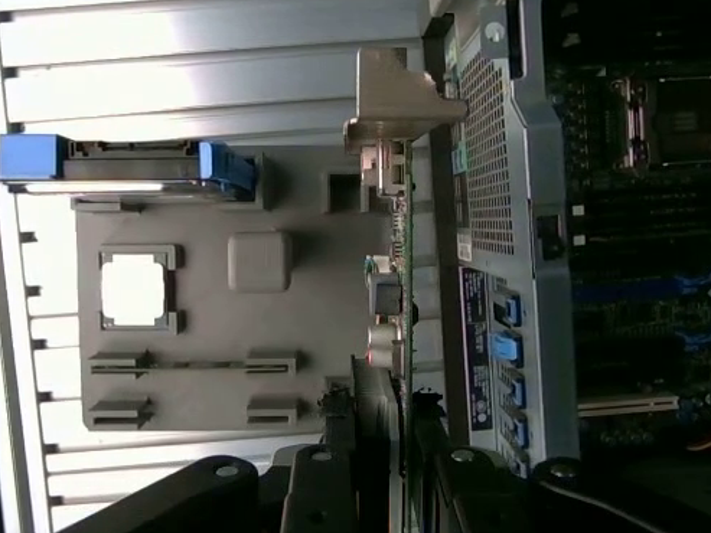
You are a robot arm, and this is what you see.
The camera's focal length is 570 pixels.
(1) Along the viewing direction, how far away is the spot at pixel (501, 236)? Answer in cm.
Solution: 29.6 cm.
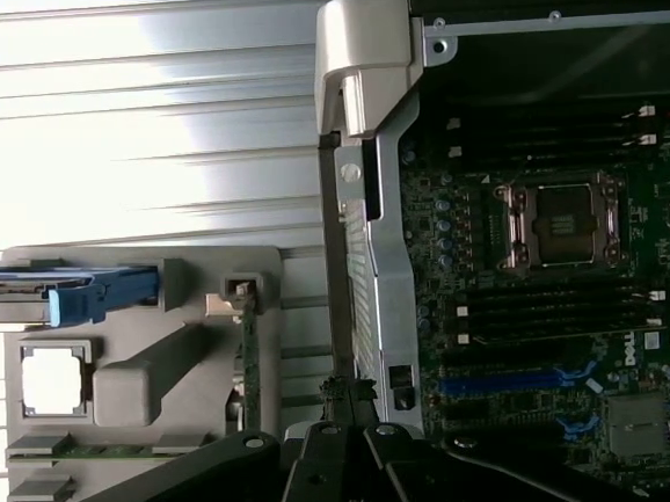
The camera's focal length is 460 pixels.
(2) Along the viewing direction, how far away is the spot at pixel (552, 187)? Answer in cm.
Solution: 34.7 cm.
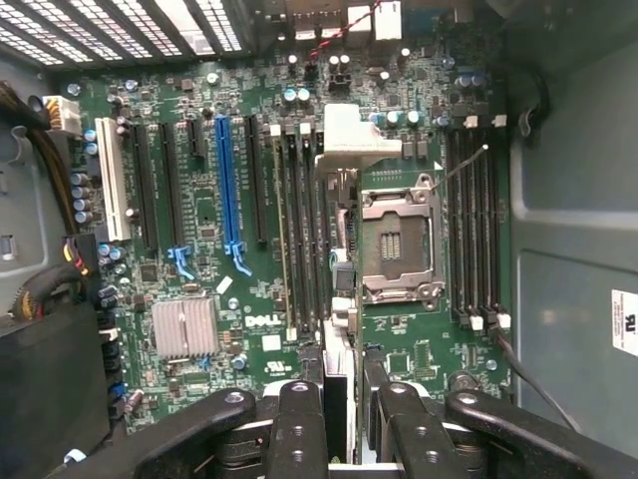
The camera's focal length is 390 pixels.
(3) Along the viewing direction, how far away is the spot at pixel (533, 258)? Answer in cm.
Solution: 26.9 cm.
